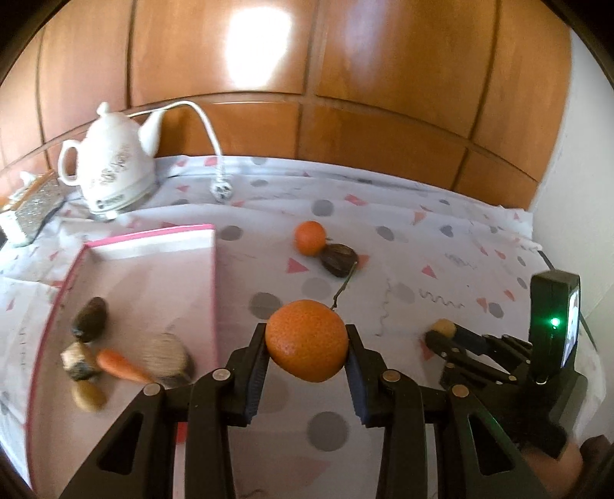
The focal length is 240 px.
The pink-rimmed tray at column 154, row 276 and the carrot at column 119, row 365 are 109 millimetres apart.
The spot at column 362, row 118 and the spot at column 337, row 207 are 219 millimetres apart.
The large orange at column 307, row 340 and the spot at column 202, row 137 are 458 millimetres apart.
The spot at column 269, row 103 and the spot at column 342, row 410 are 468 millimetres apart.
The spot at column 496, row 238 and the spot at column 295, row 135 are 467 millimetres apart.
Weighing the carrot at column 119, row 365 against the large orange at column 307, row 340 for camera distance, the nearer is the large orange.
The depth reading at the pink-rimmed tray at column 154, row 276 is 213 millimetres.
